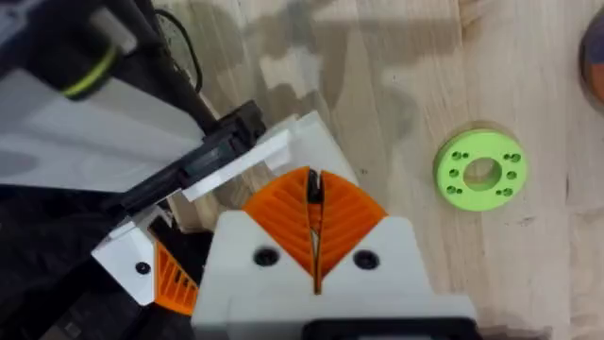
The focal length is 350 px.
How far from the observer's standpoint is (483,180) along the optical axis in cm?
37.5

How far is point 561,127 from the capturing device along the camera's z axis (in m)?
0.352

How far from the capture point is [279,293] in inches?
4.12

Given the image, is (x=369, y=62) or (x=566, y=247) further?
(x=566, y=247)

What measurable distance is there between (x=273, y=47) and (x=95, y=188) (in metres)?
0.232

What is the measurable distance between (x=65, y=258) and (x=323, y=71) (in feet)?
3.903

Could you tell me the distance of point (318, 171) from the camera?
0.204 metres

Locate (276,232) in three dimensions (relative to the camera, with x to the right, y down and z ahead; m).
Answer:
(-0.011, 0.026, 0.133)

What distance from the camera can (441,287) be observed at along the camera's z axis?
431mm

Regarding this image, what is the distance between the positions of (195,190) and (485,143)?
287mm

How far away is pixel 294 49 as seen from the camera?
34.7cm

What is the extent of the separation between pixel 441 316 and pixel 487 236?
0.357 meters

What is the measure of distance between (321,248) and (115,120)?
0.300 feet

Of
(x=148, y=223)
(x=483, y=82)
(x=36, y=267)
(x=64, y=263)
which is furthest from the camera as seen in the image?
(x=64, y=263)

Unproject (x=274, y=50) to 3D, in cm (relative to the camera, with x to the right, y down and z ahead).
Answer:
(-3.2, -11.6, 35.0)

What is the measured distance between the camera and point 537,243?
399 mm

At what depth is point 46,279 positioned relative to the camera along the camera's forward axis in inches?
41.83

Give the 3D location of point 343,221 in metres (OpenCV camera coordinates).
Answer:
(0.015, 0.023, 0.138)

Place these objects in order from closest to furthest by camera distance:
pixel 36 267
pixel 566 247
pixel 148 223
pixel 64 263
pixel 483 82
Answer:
1. pixel 148 223
2. pixel 483 82
3. pixel 566 247
4. pixel 36 267
5. pixel 64 263

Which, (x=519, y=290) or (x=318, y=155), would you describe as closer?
(x=318, y=155)

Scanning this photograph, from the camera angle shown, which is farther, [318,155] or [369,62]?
[369,62]

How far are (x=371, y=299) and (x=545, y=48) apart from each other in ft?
1.129

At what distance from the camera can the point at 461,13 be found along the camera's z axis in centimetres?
32.4
